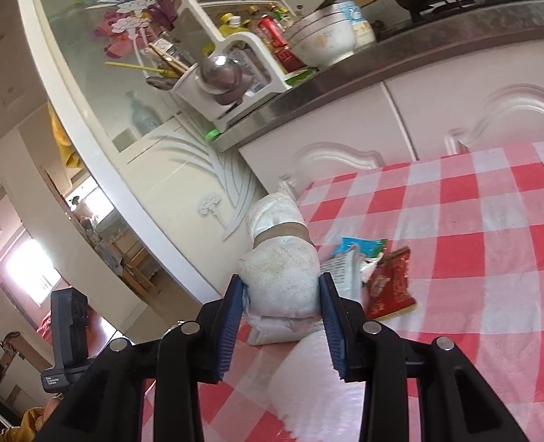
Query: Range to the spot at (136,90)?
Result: About 53.3 centimetres from the camera.
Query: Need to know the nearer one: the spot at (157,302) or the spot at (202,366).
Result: The spot at (202,366) is the nearer one.
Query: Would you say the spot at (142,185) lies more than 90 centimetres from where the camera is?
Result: no
